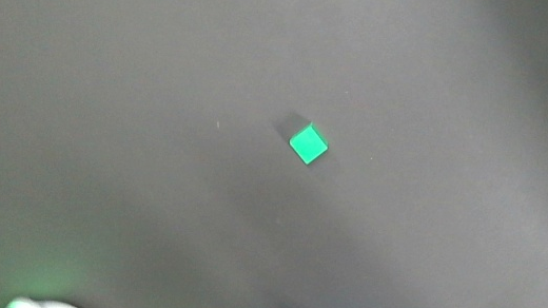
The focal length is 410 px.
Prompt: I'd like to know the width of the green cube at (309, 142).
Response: Close to 0.039 m.

